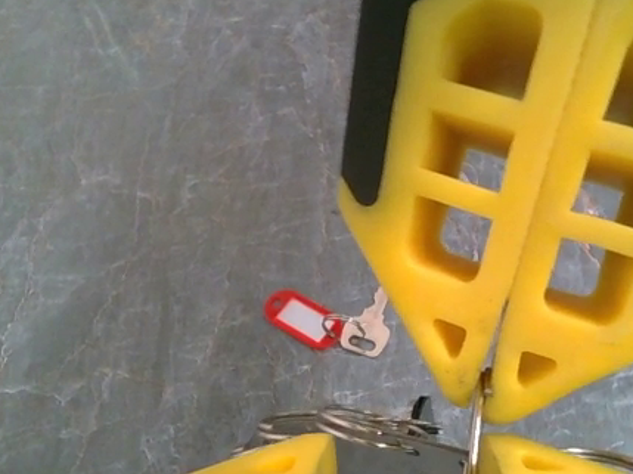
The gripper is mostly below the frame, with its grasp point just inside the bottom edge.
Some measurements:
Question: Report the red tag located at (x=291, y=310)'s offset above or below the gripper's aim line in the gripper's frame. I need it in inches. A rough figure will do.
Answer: 4 down

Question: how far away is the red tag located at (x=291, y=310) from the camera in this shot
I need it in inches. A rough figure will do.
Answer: 13

